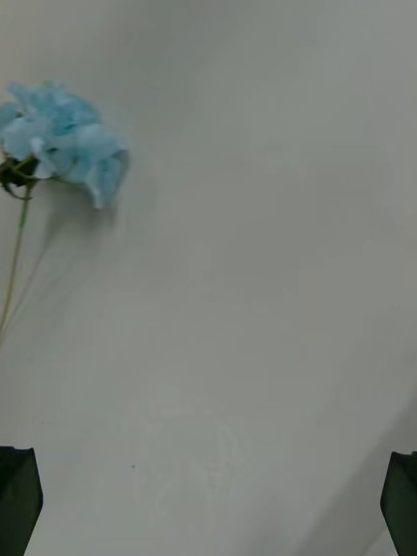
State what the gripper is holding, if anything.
nothing

What distance separates the surface at (54, 285) from the camera? Reply in plain English.
Roughly 16.5 inches from the viewpoint.

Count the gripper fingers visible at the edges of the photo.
two

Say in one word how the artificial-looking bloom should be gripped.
gently

What's the camera's distance to the surface at (232, 281)? Reply in plain English.
13.0 inches, roughly.

Report the depth value at the surface at (291, 144). Reply in plain English.
It's 12.2 inches away.

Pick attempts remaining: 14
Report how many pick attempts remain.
14 attempts

From the camera, how far is the blue flower near (61, 140)? Reply in plain English.
The blue flower near (61, 140) sits about 12.9 inches away.

